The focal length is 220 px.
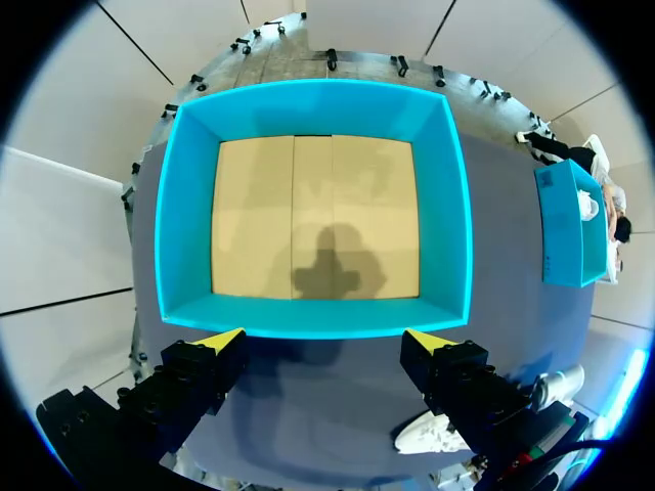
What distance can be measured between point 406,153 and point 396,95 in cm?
13.5

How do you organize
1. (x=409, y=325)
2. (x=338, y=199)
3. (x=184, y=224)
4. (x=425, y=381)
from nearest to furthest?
(x=425, y=381) → (x=409, y=325) → (x=184, y=224) → (x=338, y=199)

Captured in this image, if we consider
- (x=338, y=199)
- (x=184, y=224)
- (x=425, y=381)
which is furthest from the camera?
(x=338, y=199)

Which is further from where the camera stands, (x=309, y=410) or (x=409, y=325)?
(x=309, y=410)

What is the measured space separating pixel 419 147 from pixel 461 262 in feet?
0.69

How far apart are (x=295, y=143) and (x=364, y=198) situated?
0.15m

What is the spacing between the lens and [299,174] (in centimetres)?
34.2

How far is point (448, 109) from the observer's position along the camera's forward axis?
20.5 centimetres

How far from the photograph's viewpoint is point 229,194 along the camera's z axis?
34.0 cm

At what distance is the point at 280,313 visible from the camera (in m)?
0.26

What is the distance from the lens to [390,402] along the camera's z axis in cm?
34.6

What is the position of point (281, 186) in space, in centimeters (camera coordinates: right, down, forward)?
(-7.2, -10.5, 34.1)

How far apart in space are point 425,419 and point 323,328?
37.3 cm

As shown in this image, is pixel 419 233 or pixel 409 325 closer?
pixel 409 325

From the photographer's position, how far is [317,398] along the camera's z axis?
1.133 ft

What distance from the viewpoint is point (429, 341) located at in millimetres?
84

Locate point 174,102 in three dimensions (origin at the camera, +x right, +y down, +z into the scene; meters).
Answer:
(-1.179, -1.153, 1.071)

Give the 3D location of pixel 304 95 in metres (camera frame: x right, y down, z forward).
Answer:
(-0.028, -0.206, 0.234)

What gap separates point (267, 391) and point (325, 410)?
0.400ft

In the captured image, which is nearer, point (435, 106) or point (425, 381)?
point (425, 381)

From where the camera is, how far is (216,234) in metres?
0.34

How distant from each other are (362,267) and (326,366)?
188 mm

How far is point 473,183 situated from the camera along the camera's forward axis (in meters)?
0.35
